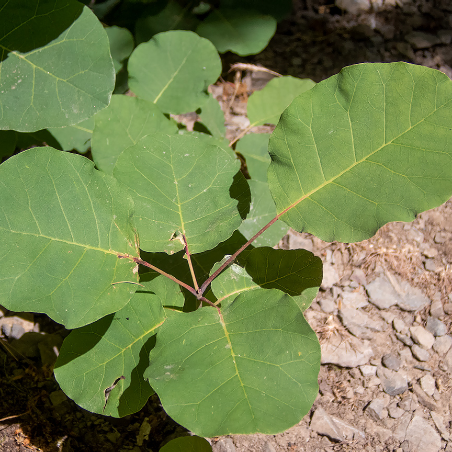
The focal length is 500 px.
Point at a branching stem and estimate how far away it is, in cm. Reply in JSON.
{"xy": [190, 262], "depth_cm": 17.4}
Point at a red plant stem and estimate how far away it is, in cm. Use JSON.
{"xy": [240, 250], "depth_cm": 16.8}
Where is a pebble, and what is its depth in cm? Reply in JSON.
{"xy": [334, 427], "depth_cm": 20.9}
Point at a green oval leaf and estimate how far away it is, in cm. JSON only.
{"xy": [371, 149], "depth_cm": 15.8}
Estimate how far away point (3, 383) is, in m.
0.224
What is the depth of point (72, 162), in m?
0.166
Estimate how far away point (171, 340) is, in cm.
15.7
